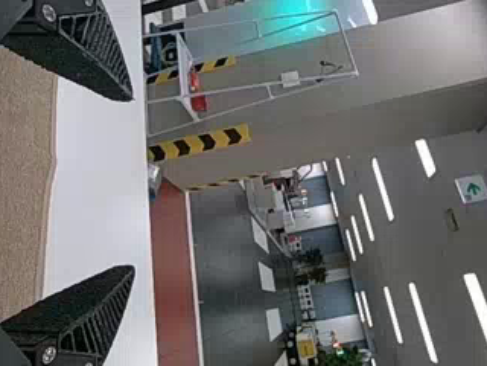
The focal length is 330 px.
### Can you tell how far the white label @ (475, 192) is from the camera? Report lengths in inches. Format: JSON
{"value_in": 111.2}

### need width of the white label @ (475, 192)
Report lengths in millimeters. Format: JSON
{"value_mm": 245}

